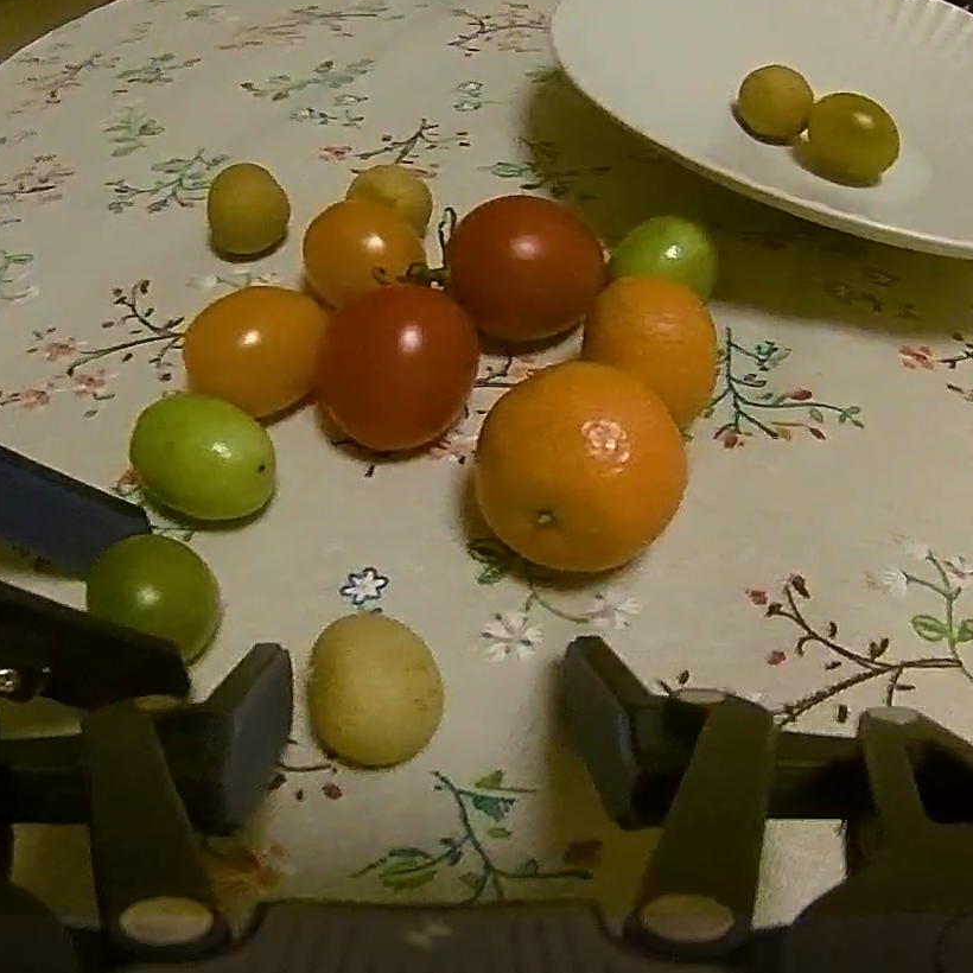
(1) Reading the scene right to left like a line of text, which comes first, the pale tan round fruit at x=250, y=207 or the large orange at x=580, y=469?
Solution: the large orange
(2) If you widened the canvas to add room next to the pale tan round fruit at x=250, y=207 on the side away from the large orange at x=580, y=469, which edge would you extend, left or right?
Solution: left
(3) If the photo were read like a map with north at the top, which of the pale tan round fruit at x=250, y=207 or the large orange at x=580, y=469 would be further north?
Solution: the pale tan round fruit
